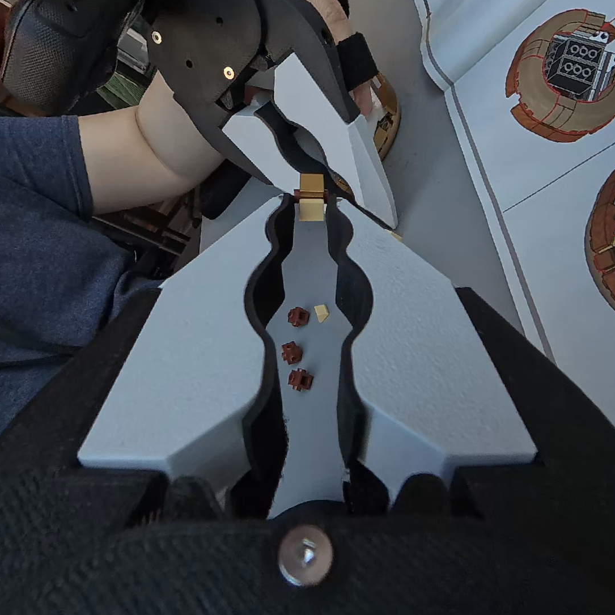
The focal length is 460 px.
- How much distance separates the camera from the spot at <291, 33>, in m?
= 0.182
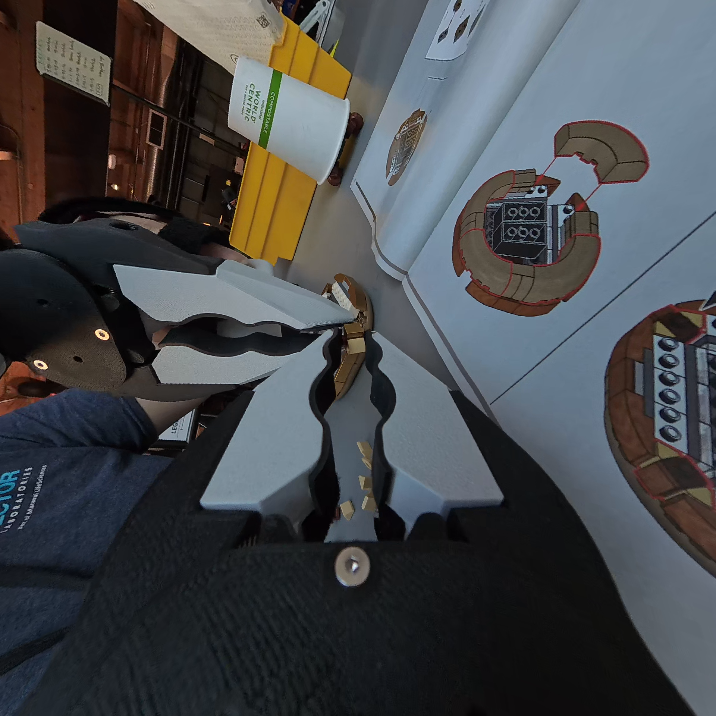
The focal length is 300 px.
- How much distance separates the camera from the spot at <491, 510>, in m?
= 0.063
